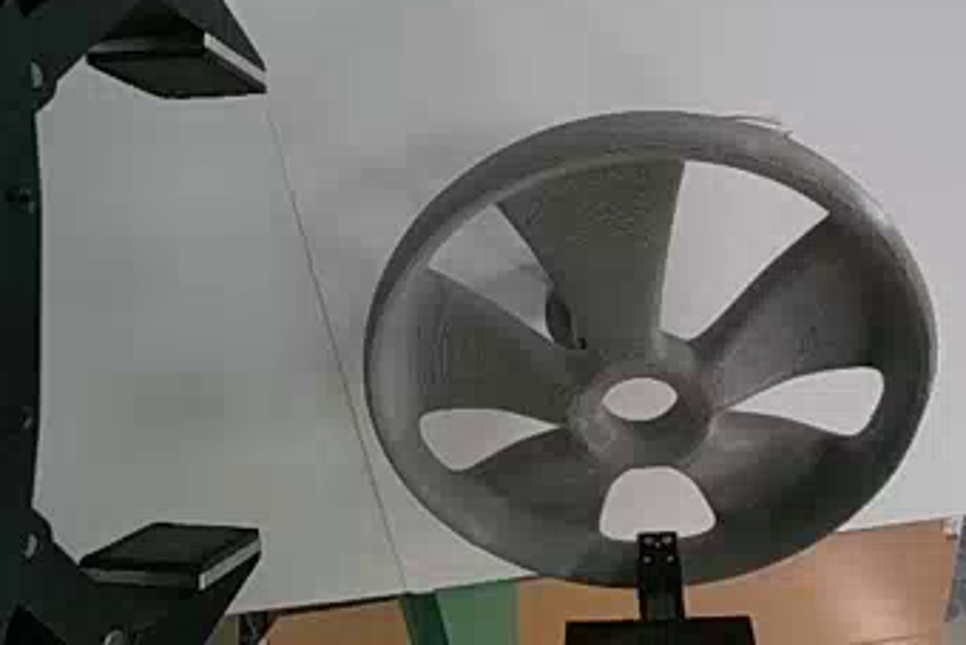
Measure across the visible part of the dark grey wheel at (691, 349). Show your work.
True size: about 26.7 cm
Opposite edges: (367, 349), (933, 349)
Size in the image = 933 - 367 = 566 px
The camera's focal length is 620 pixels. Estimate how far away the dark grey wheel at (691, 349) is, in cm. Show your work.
Distance from the camera = focal length * true size / size in the image = 620 * 26.7 / 566 = 29.2 cm
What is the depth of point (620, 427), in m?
0.34
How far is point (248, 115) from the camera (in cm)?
39.5
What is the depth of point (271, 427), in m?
0.49
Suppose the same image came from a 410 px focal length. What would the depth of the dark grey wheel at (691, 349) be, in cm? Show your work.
Distance from the camera = focal length * true size / size in the image = 410 * 26.7 / 566 = 19.3 cm
